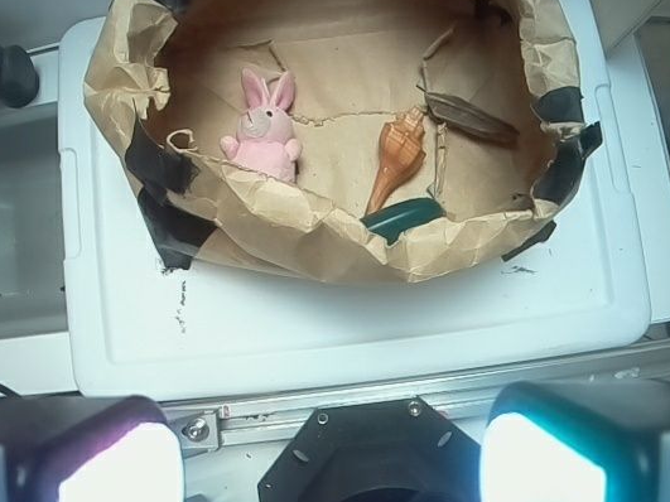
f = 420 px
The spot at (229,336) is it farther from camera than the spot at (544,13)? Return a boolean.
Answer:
true
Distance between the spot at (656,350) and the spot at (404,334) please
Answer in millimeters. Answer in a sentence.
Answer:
The spot at (656,350) and the spot at (404,334) sit about 184 mm from each other.
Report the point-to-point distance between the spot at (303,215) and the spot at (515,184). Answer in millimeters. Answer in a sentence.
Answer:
The actual distance between the spot at (303,215) and the spot at (515,184) is close to 183 mm.
